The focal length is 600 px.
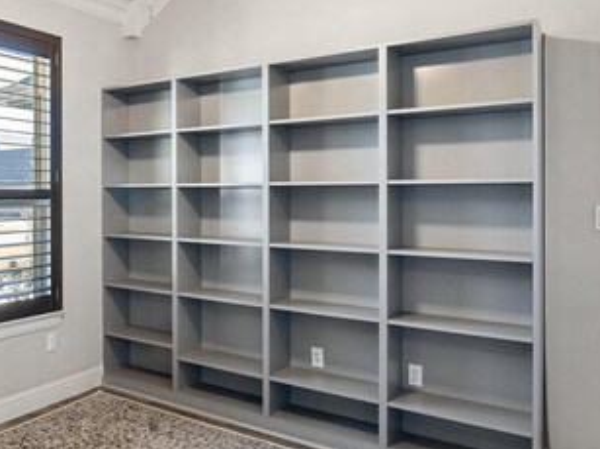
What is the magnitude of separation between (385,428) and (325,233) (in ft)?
3.75

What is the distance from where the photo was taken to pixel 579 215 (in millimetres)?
3138

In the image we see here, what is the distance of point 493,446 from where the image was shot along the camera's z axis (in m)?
3.34

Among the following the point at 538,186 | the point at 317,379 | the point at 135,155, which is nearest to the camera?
the point at 538,186

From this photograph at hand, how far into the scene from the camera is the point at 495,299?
330cm

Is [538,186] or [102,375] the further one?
[102,375]

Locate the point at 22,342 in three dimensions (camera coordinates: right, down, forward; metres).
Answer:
(-1.76, 0.76, 3.53)

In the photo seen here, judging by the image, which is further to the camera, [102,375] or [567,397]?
[102,375]

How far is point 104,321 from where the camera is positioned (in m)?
4.19

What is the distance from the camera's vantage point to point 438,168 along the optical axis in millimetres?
3402

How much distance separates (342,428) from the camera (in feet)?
11.4

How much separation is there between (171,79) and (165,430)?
7.35 ft

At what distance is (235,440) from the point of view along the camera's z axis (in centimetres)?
337

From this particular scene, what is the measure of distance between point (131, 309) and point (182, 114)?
4.99 feet

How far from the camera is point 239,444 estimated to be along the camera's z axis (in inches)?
131

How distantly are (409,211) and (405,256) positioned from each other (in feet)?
0.82

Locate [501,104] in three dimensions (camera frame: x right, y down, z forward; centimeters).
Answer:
(88, -55, 297)

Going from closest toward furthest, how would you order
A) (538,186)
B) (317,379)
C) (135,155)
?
(538,186) < (317,379) < (135,155)

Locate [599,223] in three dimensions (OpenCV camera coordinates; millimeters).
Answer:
(1329, -5, 3096)

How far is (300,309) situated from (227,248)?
83cm

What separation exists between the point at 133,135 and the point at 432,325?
7.41 feet

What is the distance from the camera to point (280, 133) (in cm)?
366
